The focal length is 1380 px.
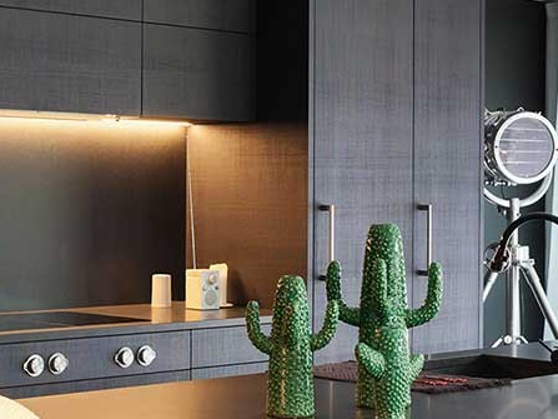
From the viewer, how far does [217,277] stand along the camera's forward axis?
5463 mm

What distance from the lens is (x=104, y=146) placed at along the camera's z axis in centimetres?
553

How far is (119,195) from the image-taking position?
5592 mm

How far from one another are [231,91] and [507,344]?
70.0 inches

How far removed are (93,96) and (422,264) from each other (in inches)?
67.1

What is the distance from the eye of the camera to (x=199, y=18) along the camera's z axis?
5.33 m

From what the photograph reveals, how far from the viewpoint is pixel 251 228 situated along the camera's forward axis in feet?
18.2

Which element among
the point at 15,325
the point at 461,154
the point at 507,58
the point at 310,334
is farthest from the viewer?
the point at 507,58

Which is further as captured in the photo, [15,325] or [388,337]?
[15,325]

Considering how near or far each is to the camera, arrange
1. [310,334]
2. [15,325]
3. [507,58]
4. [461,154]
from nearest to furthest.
1. [310,334]
2. [15,325]
3. [461,154]
4. [507,58]

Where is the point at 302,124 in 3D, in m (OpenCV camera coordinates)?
(0.09, -0.33, 5.38)

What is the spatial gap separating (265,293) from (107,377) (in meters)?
1.02

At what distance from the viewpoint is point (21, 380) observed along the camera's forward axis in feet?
14.5

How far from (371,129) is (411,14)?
1.81 ft

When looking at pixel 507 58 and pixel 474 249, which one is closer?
pixel 474 249

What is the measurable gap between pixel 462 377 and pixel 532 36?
4356 millimetres

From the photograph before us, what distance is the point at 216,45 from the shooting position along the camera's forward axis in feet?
17.7

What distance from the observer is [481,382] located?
10.8 ft

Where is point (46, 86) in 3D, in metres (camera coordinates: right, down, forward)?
(-0.82, -0.43, 4.81)

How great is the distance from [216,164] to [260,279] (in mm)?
525

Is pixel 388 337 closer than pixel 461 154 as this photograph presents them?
Yes

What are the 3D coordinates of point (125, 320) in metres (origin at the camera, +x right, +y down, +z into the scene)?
(-0.56, 0.41, 5.04)

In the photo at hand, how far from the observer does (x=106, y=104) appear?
501 centimetres
